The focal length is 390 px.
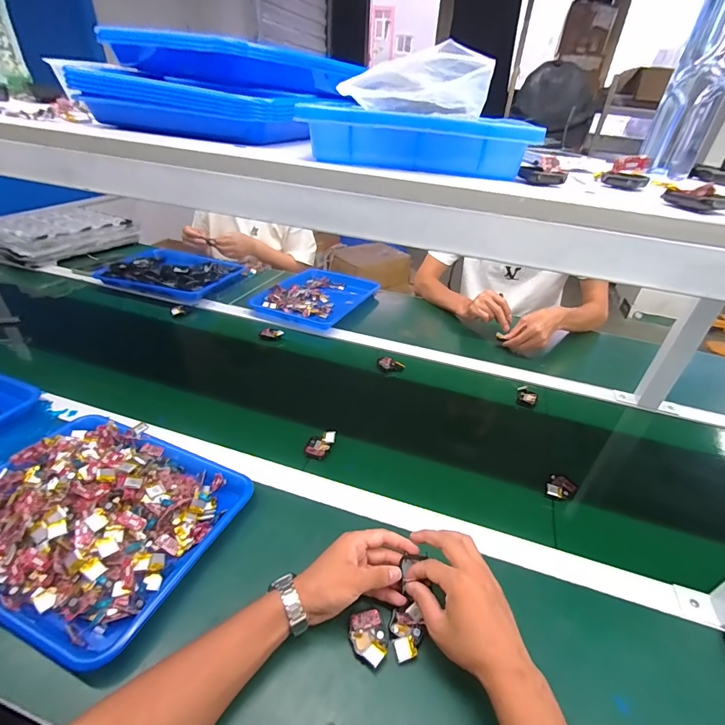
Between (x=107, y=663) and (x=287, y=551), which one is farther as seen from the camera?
(x=287, y=551)

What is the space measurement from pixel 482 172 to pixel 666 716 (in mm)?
556

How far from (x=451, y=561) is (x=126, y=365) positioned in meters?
1.81

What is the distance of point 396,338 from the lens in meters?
0.96

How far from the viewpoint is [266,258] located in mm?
1248

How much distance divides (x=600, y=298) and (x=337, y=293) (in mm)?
693

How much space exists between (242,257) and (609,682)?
48.61 inches

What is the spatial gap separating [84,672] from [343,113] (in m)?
0.56

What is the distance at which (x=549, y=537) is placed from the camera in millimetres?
514

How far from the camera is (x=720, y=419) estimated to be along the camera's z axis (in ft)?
2.23

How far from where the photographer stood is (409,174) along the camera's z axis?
14.79 inches

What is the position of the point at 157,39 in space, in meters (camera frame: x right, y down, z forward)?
(-0.208, -0.329, 0.428)

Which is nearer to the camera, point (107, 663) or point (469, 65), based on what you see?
point (469, 65)

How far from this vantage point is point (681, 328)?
65.6 cm

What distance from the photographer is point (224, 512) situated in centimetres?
50.1

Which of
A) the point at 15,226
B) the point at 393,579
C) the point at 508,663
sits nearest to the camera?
the point at 508,663

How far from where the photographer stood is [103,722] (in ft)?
0.97

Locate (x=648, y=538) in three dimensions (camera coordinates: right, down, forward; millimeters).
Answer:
(410, 253, 518)

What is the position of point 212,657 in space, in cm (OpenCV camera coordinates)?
(-13.4, 26.6, 34.2)

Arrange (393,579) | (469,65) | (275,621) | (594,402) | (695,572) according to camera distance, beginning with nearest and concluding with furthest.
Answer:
(469,65) → (275,621) → (393,579) → (695,572) → (594,402)

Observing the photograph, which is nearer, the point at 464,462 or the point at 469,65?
the point at 469,65

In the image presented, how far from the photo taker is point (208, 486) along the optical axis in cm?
54.1

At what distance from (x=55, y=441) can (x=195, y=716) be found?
17.06 inches
